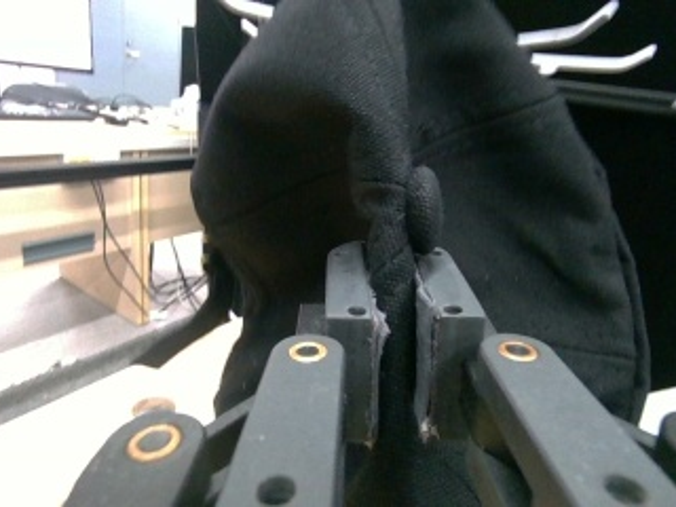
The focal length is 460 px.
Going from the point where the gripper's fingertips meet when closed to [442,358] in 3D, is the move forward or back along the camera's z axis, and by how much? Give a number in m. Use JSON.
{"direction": "back", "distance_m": 0.032}

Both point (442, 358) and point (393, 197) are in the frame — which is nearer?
point (442, 358)

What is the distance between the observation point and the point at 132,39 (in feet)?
14.582

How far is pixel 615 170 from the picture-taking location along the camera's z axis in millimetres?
997

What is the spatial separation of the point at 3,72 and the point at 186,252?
0.858 m

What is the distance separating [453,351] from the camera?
8.1 centimetres

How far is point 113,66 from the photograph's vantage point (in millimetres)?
4436

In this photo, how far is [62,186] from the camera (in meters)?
1.362

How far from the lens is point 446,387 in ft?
0.273

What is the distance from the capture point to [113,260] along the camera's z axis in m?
1.595

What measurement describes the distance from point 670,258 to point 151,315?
166.4 cm

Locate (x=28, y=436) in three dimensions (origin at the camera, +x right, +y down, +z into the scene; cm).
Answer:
(-31.3, 18.5, 45.9)

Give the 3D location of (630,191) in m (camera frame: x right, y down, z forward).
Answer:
(0.636, -0.135, 0.992)

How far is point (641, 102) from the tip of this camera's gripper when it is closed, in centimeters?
107.8

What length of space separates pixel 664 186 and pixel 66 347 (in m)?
1.759

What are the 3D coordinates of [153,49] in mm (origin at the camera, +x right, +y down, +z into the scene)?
(-1862, -2055, 4591)

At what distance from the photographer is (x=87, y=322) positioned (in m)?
1.687

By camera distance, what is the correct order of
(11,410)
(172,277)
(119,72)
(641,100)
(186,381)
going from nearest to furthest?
(186,381), (641,100), (11,410), (172,277), (119,72)

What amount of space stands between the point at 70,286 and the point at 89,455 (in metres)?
1.698

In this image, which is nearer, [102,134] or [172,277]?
[102,134]

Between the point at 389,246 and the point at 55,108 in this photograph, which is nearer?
the point at 389,246

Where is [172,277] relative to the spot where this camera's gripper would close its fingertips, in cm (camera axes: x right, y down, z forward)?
(-68.9, 9.2, 176.3)

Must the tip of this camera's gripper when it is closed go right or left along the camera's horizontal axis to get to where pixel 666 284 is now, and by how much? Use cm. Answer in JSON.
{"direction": "right", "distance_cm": 70.6}

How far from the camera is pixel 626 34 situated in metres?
0.929

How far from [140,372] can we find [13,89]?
175.6cm

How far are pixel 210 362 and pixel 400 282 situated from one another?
571mm

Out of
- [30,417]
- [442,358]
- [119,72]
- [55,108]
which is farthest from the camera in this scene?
[119,72]
